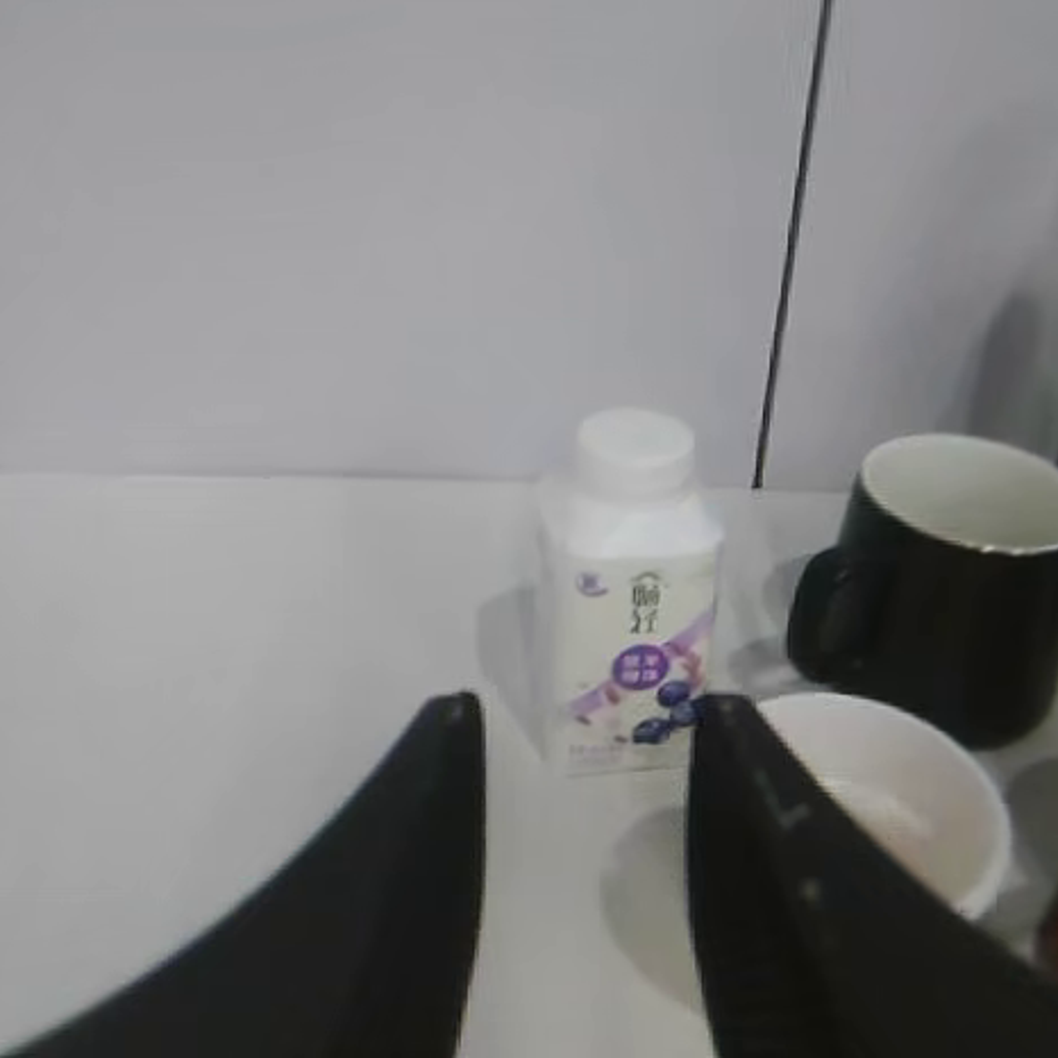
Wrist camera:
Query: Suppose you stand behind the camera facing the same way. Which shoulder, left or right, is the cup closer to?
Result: right
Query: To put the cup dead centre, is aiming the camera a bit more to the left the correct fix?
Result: no
